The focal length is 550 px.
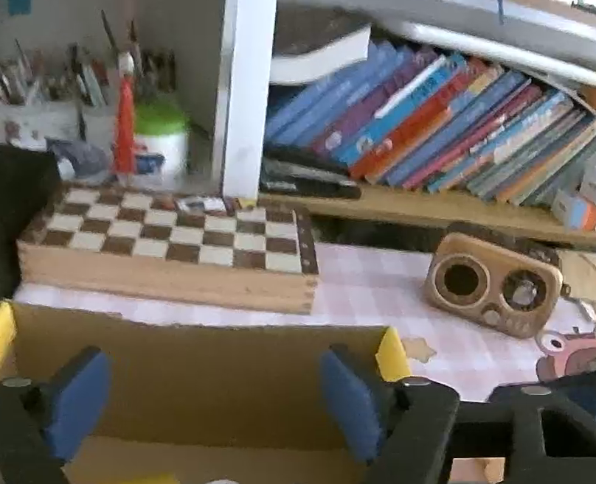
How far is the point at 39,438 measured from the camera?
74 millimetres

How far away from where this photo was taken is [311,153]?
675 millimetres

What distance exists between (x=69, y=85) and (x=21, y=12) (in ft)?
0.64

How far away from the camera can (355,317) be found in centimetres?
53.3

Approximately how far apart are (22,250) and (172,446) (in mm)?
247

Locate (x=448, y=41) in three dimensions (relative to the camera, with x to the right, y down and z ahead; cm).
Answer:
(18.1, -23.0, 59.9)

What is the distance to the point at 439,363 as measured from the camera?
49.1 centimetres

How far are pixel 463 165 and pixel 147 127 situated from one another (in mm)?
415

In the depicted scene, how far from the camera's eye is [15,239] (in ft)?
1.62

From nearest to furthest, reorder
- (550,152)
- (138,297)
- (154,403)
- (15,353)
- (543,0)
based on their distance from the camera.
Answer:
(15,353) → (154,403) → (138,297) → (543,0) → (550,152)

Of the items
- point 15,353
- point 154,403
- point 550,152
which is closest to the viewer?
point 15,353

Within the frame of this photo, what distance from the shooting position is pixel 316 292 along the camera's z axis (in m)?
0.56

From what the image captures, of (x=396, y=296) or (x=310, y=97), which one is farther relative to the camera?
(x=310, y=97)

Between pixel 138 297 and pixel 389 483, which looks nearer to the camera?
pixel 389 483

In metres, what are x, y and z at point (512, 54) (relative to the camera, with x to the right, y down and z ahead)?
(0.273, -0.227, 0.624)

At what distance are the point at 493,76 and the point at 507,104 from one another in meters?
0.04

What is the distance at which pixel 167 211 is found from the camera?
56.5 centimetres

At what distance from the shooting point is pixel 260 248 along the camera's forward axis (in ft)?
1.74

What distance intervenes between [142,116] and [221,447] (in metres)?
0.44

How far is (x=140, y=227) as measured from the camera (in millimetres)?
529

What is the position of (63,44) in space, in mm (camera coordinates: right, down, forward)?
(-358, -309, 763)

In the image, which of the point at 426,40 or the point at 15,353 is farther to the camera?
the point at 426,40

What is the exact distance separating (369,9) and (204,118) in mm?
295
